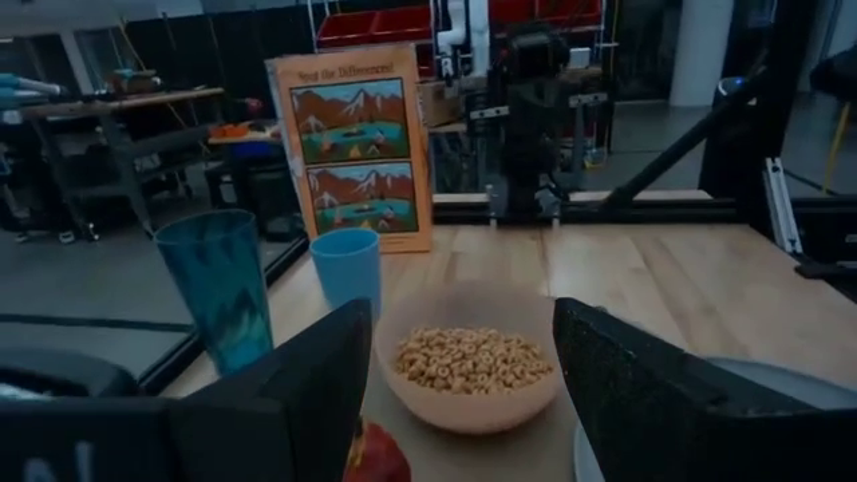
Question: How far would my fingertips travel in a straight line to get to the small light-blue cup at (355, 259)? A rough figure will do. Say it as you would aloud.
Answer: thirty-seven centimetres

